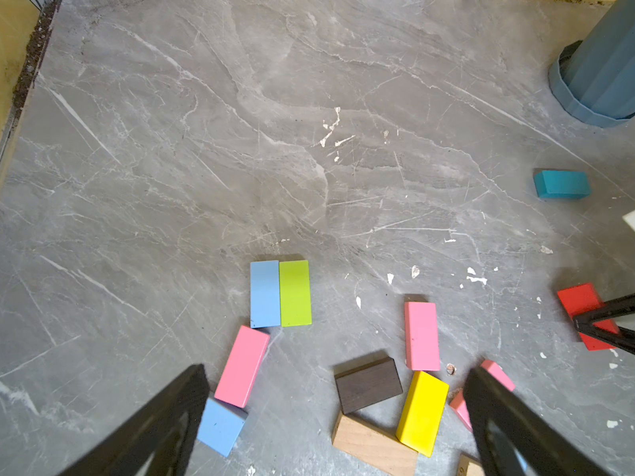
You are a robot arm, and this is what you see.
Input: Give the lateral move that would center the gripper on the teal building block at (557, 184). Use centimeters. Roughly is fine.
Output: Right: 28 centimeters
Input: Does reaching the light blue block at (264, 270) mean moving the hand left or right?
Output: Left
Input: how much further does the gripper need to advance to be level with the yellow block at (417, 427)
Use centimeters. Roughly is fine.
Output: 8 centimeters
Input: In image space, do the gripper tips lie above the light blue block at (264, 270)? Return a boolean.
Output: False
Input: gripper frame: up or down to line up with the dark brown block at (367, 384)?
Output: Down
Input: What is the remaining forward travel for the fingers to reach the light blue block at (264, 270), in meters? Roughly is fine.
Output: 0.16 meters
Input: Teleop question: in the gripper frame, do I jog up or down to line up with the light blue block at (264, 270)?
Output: Down
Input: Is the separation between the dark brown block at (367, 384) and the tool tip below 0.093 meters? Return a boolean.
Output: False
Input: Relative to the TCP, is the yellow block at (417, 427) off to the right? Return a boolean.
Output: True
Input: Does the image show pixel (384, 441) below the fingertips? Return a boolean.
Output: True
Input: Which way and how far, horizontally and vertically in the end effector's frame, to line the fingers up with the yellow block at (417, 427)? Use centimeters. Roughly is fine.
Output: Right: 8 centimeters, down: 17 centimeters
